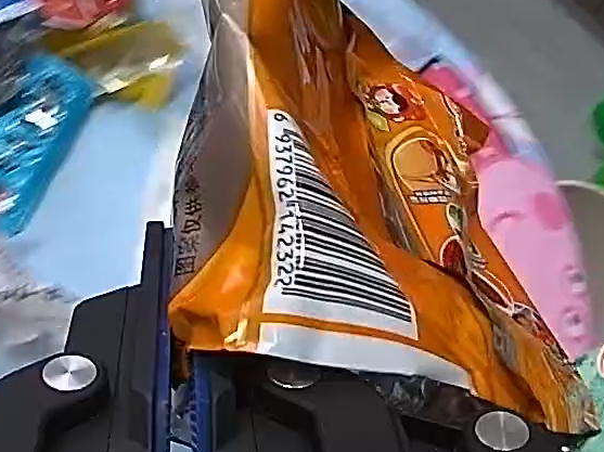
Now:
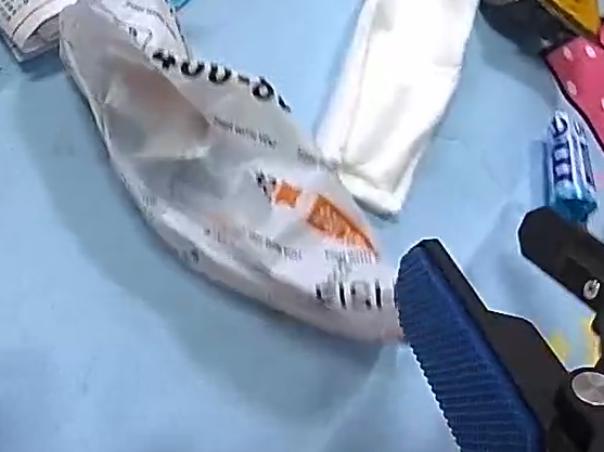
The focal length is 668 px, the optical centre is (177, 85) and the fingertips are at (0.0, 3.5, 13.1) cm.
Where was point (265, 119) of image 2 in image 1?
[62, 309]
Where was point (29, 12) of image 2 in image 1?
out of view
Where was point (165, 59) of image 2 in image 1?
out of view
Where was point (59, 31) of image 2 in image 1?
out of view
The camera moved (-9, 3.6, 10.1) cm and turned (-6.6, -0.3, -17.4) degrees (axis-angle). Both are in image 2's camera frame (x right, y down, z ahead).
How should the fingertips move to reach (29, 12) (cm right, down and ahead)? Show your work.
In image 1: out of view, so can't triangulate
Depth by eye ≈ 19.1 cm
Right of the camera = (x − centre x) × depth ÷ focal length = (29 − 177) × 19.1 ÷ 668 = -4.2 cm
Down from the camera = (y − centre y) × depth ÷ focal length = (12 − 85) × 19.1 ÷ 668 = -2.1 cm
Offset = (right, down, depth) − fingertips = (-4.2, -2.1, 19.1) − (0.0, 3.5, 13.1) = (-4.2, -5.6, 6.0) cm
Between the fingers? no
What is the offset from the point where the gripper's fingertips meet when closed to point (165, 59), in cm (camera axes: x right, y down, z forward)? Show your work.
In image 1: out of view, so can't triangulate
Depth by eye ≈ 16.5 cm
Right of the camera = (x − centre x) × depth ÷ focal length = (165 − 177) × 16.5 ÷ 668 = -0.3 cm
Down from the camera = (y − centre y) × depth ÷ focal length = (59 − 85) × 16.5 ÷ 668 = -0.6 cm
Offset = (right, down, depth) − fingertips = (-0.3, -0.6, 16.5) − (0.0, 3.5, 13.1) = (-0.3, -4.1, 3.4) cm
Between the fingers? no
